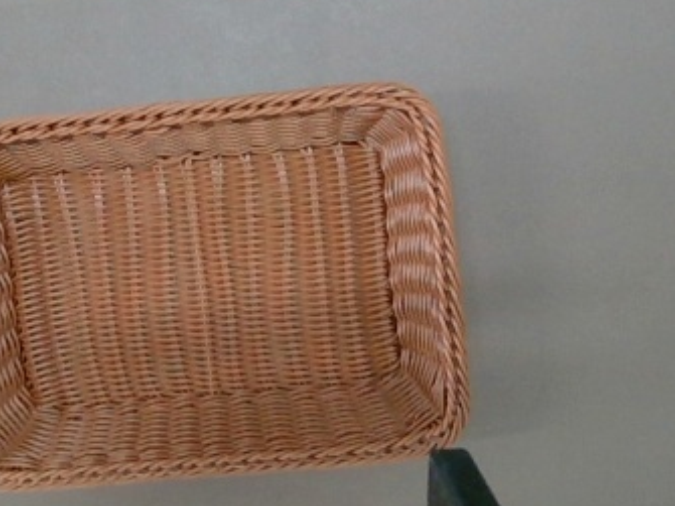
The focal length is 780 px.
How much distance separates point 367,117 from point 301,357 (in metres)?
0.175

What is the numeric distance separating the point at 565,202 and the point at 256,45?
0.242 metres

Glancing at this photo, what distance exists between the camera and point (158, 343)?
0.551 meters

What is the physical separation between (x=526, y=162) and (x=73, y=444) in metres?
0.366

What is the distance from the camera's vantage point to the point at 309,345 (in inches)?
22.00

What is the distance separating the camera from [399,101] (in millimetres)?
486

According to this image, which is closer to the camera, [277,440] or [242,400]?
[277,440]

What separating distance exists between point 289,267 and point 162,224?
0.093 metres

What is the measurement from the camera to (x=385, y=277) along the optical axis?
0.555m

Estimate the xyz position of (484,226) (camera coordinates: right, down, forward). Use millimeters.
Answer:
(102, -20, 564)

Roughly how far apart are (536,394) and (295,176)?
0.232 m

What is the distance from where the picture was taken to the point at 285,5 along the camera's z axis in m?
0.528

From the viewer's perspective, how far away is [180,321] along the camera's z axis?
1.804 feet

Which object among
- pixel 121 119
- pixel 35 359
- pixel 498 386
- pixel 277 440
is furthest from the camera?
pixel 498 386

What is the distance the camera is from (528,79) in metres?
0.551

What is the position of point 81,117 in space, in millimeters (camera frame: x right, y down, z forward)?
(-158, -83, 465)

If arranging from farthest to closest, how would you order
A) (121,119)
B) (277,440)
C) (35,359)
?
(35,359) → (277,440) → (121,119)

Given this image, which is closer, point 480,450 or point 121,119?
point 121,119

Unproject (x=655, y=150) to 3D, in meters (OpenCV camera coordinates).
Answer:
(0.221, -0.073, 0.566)

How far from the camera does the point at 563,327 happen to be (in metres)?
0.580

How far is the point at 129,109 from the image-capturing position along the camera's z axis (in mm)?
467

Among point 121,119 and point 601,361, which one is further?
point 601,361

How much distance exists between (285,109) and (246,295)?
14.2cm
